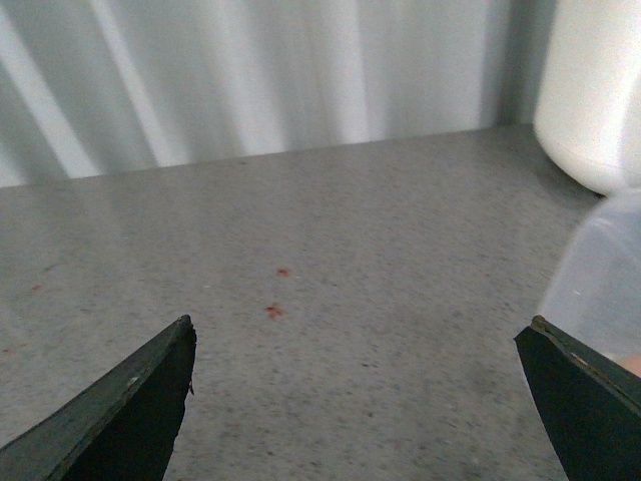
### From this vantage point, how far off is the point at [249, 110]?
56.4 centimetres.

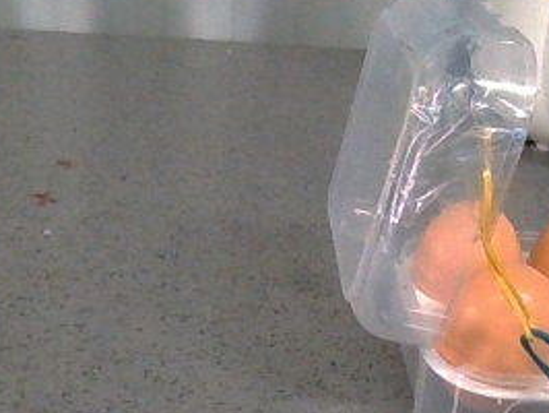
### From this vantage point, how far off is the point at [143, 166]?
48.7 centimetres.

